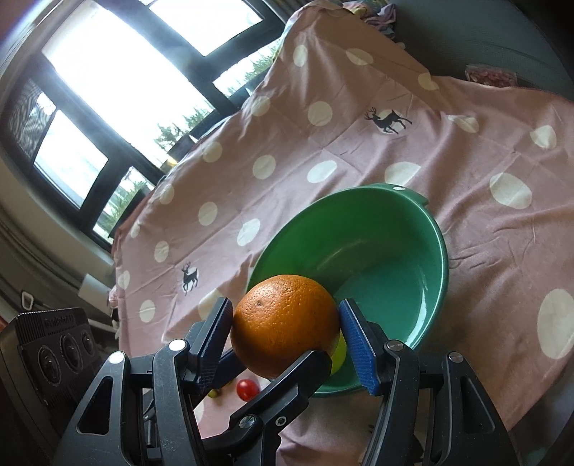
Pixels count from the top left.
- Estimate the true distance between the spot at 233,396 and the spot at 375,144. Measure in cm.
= 50.2
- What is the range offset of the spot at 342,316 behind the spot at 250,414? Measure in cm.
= 4.3
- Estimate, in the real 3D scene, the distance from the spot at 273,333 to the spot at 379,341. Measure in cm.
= 5.0
